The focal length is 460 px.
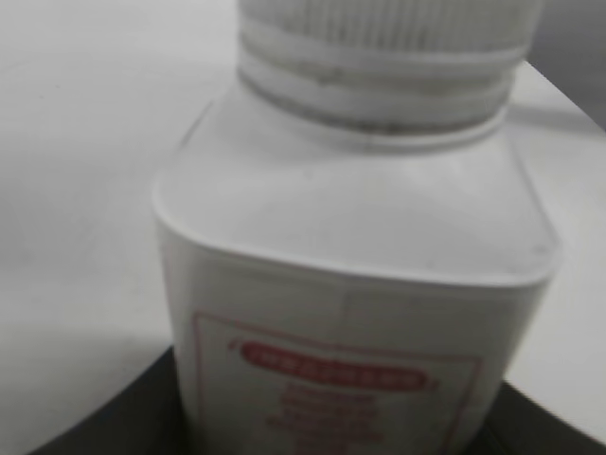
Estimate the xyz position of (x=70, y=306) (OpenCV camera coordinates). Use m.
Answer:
(-0.071, 0.029, 0.143)

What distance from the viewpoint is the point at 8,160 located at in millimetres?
207

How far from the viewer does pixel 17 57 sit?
0.993 feet

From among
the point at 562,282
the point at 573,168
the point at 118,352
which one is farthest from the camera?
the point at 573,168

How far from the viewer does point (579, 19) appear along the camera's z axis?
0.525 meters

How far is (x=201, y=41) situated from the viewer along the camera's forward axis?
1.269 feet

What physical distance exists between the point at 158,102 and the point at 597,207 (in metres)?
0.248

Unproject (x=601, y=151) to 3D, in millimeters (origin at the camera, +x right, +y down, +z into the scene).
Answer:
(191, -39, 301)

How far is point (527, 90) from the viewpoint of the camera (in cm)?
38.3

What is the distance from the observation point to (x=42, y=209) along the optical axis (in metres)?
0.182

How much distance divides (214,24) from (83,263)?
334mm

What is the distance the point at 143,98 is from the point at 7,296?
6.61 inches

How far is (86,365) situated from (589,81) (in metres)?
0.627

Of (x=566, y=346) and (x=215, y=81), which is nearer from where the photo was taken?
(x=566, y=346)

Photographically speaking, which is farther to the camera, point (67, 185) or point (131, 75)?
point (131, 75)

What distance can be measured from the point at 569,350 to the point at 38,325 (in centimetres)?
16.7

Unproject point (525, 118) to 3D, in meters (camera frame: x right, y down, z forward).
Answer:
(0.157, -0.066, 0.331)

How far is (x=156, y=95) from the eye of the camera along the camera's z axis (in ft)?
0.947

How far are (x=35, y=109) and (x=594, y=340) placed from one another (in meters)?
0.276

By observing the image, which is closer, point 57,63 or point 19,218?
point 19,218

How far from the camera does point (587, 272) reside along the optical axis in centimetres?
19.5

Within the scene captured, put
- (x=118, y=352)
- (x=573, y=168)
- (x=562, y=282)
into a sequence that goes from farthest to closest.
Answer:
(x=573, y=168) → (x=562, y=282) → (x=118, y=352)

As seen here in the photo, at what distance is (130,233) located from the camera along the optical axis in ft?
0.584
